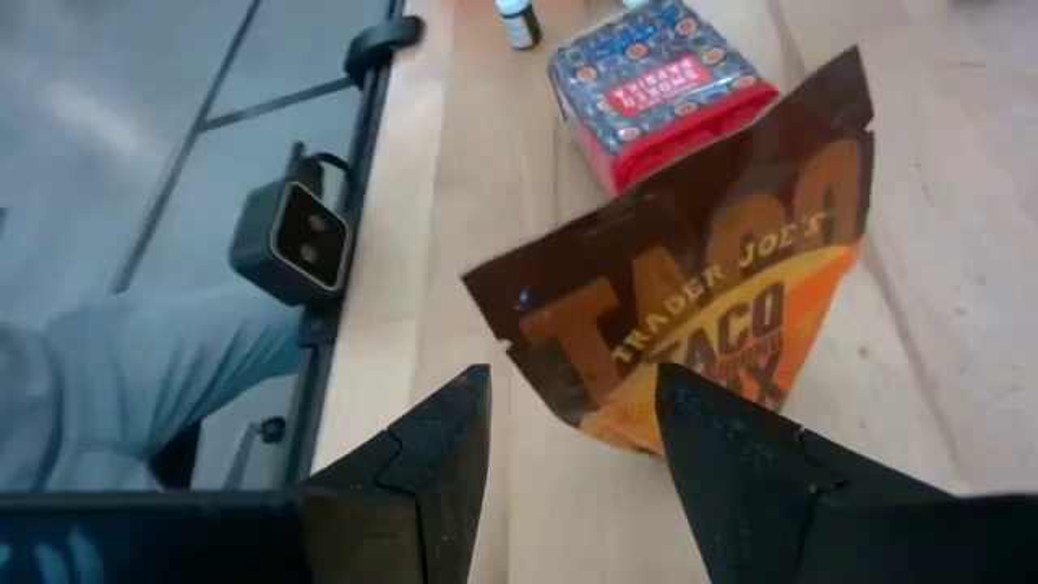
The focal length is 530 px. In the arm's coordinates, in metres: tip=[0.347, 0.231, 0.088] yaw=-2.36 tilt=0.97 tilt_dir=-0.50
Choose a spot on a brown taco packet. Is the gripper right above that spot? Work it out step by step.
Brown taco packet: pixel (698, 325)
Spot straight below the gripper: (572, 384)
Offset right in the image ≈ 0.027 m
Offset up in the image ≈ 0.011 m
Image right, in the arm's axes = (cos(yaw), sin(yaw)) = (cos(-2.36), sin(-2.36)) = (-0.710, -0.704)
Image up, in the arm's axes = (-sin(yaw), cos(yaw)) = (0.704, -0.710)
Move = offset right * image right + offset up * image up = 0.027 * (-0.710, -0.704) + 0.011 * (0.704, -0.710) = (-0.011, -0.027) m
Goal = tip + move = (0.347, 0.231) + (-0.011, -0.027) = (0.336, 0.204) m
Distance to move = sqrt((-0.011)^2 + (-0.027)^2) = 0.029 m
Lined up (within 0.02 m)? 0.029 >= 0.02, so no
